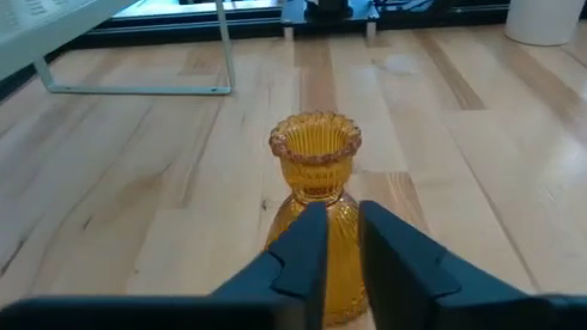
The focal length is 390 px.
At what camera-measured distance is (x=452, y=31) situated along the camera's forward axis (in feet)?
1.685

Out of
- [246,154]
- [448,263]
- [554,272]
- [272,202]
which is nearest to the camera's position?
[448,263]

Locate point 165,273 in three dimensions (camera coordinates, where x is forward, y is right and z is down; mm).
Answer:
(233, -75, 64)

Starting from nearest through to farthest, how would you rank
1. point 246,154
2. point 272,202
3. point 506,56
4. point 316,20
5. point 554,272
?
point 554,272 < point 272,202 < point 246,154 < point 506,56 < point 316,20

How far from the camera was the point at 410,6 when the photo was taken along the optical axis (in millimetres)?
521

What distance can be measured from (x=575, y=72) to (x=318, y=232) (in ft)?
1.441

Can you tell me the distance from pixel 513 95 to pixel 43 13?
0.376 meters

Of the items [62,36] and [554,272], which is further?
[554,272]

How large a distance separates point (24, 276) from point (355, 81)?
32.7cm

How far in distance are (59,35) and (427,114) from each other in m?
0.286

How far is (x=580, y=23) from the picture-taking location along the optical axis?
0.500m

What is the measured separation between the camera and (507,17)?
47.5 cm

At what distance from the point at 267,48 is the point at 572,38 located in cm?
38.5

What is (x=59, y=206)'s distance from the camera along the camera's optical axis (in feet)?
0.954

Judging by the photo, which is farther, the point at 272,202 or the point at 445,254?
the point at 272,202

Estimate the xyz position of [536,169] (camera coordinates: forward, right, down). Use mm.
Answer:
(275, 178, 3)

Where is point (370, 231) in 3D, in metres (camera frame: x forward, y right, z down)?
(0.088, 0.018, 0.015)

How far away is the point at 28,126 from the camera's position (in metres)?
0.394

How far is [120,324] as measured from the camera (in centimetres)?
3.7

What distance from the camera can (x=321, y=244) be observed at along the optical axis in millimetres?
78

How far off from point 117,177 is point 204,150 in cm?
7.0

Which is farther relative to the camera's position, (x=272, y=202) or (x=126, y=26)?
(x=126, y=26)

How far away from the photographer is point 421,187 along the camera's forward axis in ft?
0.890
